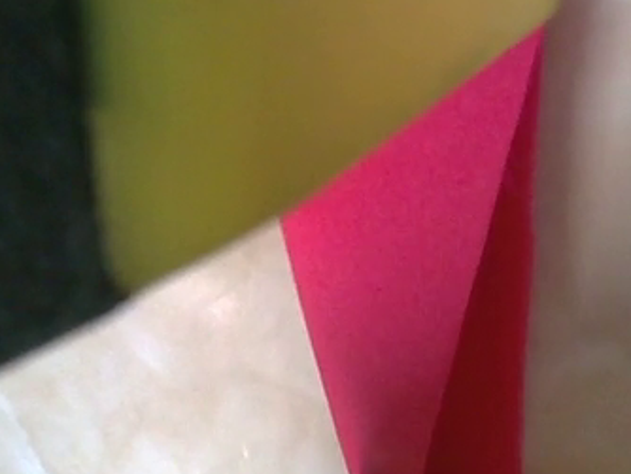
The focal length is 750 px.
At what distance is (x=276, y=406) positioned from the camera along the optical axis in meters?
0.109

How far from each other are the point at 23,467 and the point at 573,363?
112mm

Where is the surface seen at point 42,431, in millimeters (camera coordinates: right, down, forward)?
(-51, 36, 144)

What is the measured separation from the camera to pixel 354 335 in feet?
0.312

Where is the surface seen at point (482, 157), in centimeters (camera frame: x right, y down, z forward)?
(1.9, -0.9, 8.2)

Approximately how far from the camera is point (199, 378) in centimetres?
11.8

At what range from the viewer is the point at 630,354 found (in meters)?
0.079

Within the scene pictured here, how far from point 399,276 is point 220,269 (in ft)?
0.113

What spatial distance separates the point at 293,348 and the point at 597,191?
4.8 centimetres

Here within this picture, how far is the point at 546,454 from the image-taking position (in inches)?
3.36

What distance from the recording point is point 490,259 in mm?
85

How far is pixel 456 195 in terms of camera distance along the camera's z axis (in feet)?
0.276

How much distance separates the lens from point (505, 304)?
8.5 cm

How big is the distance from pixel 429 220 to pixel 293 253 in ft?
0.074

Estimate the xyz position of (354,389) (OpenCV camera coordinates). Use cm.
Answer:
(0.5, 2.0, 9.6)

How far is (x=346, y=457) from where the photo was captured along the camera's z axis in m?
0.100

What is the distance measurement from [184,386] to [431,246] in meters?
0.053

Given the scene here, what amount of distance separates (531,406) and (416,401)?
14mm
